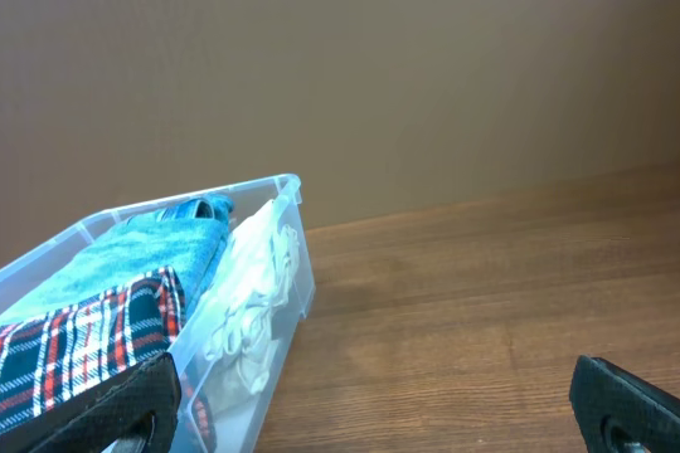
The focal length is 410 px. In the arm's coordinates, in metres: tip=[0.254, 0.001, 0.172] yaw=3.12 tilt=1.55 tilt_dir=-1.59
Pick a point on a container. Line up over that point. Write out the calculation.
Container: at (236, 423)
Spot straight below the gripper: below the image
Offset right in the image ≈ -0.140 m
Offset up in the image ≈ 0.125 m
Image right, in the arm's axes = (cos(yaw), sin(yaw)) = (cos(3.12), sin(3.12)) = (-1.000, 0.022)
Image up, in the arm's axes = (-sin(yaw), cos(yaw)) = (-0.022, -1.000)
Move = offset right × image right + offset up × image up = -0.140 × (-1.000, 0.022) + 0.125 × (-0.022, -1.000) = (0.137, -0.128) m
Goal = tip + move = (0.254, 0.001) + (0.137, -0.128) = (0.391, -0.127) m
Length of the move = √(0.137² + (-0.128)²) = 0.187 m
Already lined up (within 0.02 m)? 0.187 ≥ 0.02, so no
